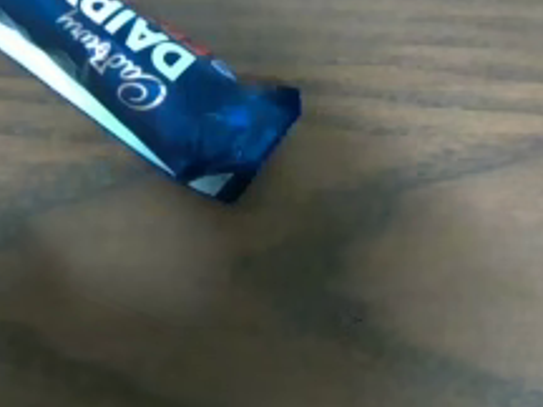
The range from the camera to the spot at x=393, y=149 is 22 cm.
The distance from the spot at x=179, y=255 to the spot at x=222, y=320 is 2 cm.
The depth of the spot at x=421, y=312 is 20 cm.
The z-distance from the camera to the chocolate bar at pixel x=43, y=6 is 19 cm.
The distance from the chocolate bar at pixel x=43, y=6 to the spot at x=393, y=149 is 10 cm.
